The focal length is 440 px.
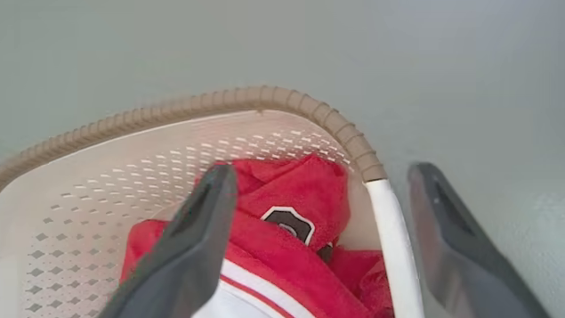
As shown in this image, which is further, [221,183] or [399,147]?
[399,147]

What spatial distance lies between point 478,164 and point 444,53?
8.2cm

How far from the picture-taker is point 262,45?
36.6 cm

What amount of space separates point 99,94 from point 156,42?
81 mm

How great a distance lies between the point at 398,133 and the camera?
30.7cm

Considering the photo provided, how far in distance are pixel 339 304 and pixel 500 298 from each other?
7.72 inches

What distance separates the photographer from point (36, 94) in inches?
18.96

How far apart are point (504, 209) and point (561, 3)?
141mm

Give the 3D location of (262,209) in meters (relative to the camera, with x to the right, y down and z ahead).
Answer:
(-0.012, 0.032, 0.279)

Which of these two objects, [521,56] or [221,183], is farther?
[521,56]

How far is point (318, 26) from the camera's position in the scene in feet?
1.135

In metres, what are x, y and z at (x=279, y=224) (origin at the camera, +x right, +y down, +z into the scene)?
(-0.001, 0.041, 0.279)

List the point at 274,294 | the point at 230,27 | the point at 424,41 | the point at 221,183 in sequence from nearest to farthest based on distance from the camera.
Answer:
the point at 221,183, the point at 274,294, the point at 424,41, the point at 230,27

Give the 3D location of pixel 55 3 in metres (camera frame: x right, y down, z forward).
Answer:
(-0.254, -0.175, 0.491)

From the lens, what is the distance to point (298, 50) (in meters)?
0.351

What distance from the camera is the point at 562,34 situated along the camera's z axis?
268mm

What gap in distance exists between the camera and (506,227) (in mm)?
270

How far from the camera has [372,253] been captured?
277 mm

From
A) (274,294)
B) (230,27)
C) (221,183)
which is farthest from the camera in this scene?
(230,27)

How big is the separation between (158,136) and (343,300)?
5.87 inches

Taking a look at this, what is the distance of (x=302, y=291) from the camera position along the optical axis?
0.253 meters

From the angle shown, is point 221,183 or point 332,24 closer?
point 221,183

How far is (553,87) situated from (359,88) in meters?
0.129
